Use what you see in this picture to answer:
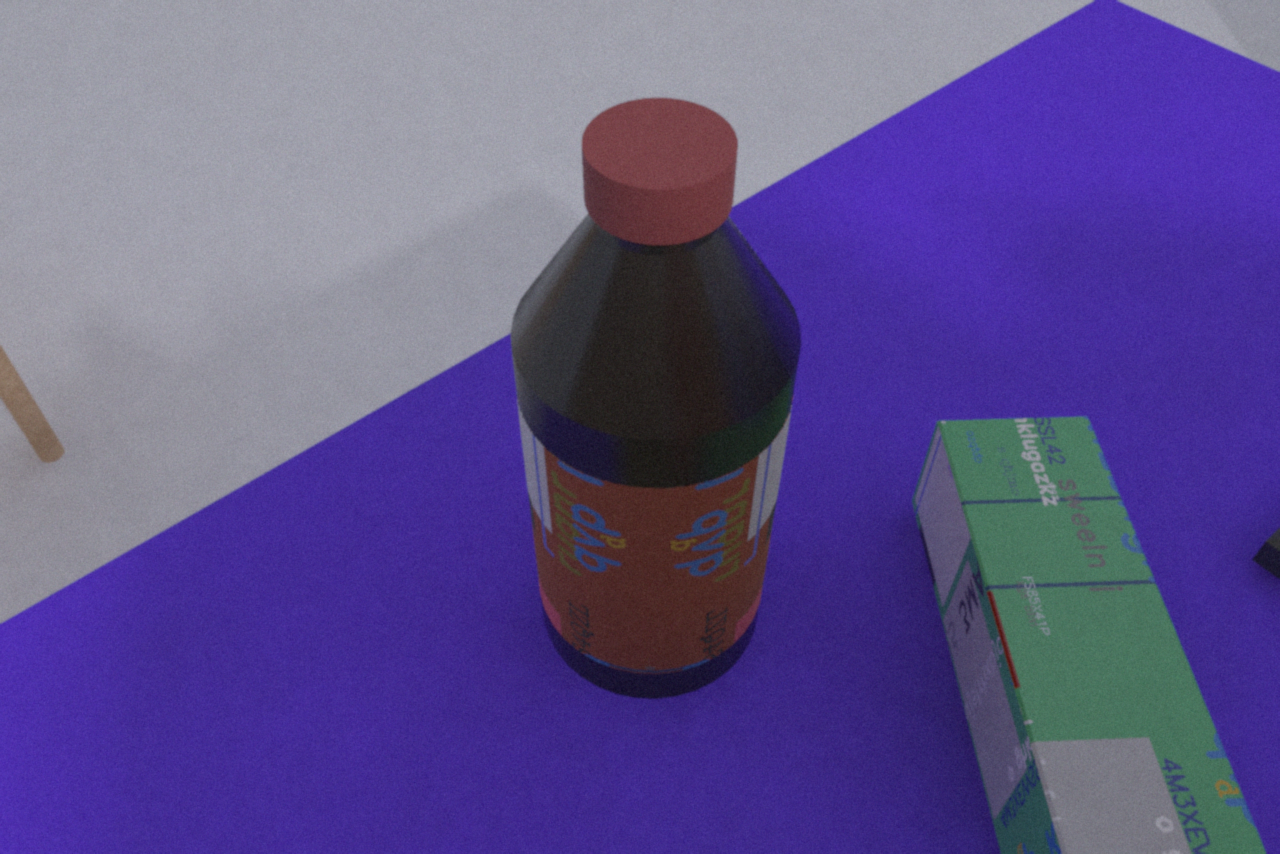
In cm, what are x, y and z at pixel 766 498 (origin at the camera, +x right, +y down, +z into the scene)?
(3.1, 1.7, 26.7)

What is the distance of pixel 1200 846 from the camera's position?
244 millimetres

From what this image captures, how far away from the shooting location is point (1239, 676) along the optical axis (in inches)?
12.58

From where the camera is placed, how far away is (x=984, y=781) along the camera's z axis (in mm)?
294

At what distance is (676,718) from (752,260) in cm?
14.1

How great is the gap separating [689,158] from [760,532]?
0.105 meters

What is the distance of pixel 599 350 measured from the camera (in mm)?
225

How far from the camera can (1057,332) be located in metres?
0.412

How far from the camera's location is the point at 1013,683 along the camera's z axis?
27.1cm

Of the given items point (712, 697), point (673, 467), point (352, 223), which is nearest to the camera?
point (673, 467)

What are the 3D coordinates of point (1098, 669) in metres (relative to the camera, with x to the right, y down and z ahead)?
(0.113, 0.060, 0.273)

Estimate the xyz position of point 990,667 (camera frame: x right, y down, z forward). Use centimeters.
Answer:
(9.1, 6.2, 28.7)

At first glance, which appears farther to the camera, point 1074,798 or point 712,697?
point 712,697

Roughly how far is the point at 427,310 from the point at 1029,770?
1270mm

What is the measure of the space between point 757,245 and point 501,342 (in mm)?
113

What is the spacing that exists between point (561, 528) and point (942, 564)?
124 mm

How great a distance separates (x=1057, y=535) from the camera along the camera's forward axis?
0.982 feet

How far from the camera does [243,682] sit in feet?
1.040

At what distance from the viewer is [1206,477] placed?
367mm

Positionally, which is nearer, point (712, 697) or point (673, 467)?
point (673, 467)

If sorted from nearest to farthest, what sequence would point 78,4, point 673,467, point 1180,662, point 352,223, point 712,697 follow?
point 673,467 → point 1180,662 → point 712,697 → point 352,223 → point 78,4

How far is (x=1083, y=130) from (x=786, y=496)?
0.257 metres

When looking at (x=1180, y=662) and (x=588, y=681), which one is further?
(x=588, y=681)
